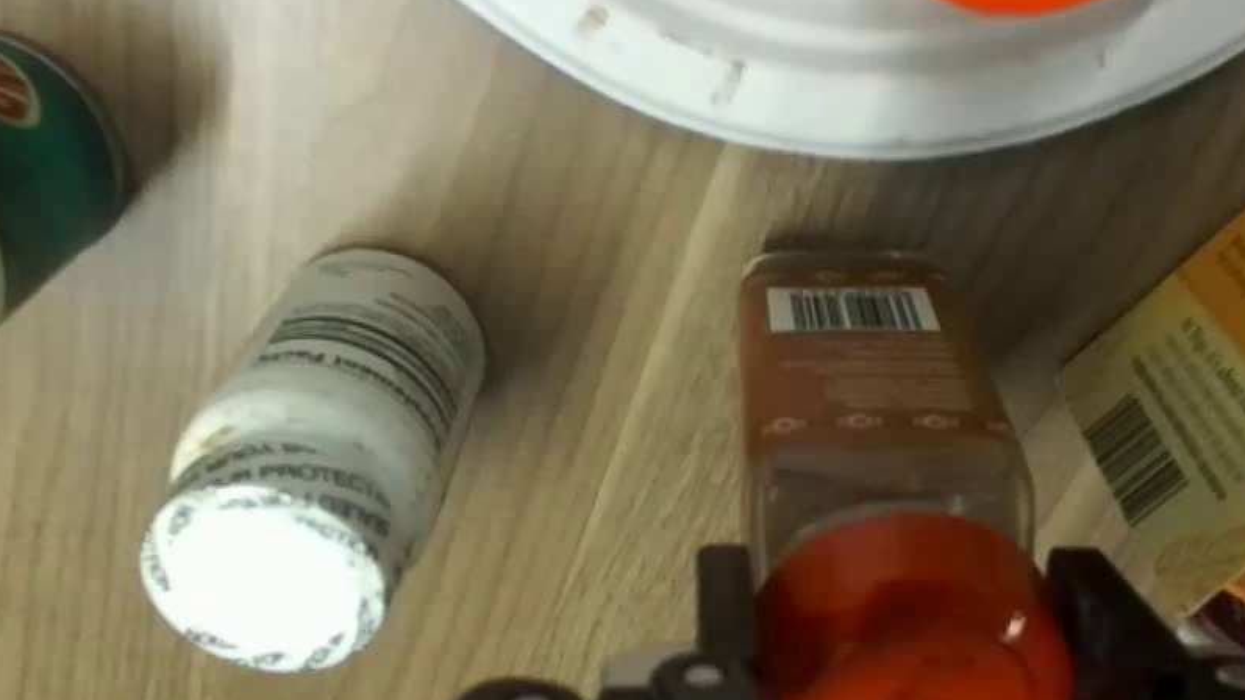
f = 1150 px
Prompt: Measure the straight-line distance from the orange-capped bottle seen at column 916, row 667 to the white bottle seen at column 319, row 444.
A) 19.0 cm
B) 10.3 cm
C) 5.6 cm
D) 35.3 cm
Response: B)

Prompt: What's the z-distance of the white bottle seen at column 319, row 444 from the camera?
A) 36.9 cm
B) 18.8 cm
Response: B)

Prompt: Would you say the white bottle seen at column 319, row 444 is wider than 1.8 cm?
A) Yes
B) No
Response: A)

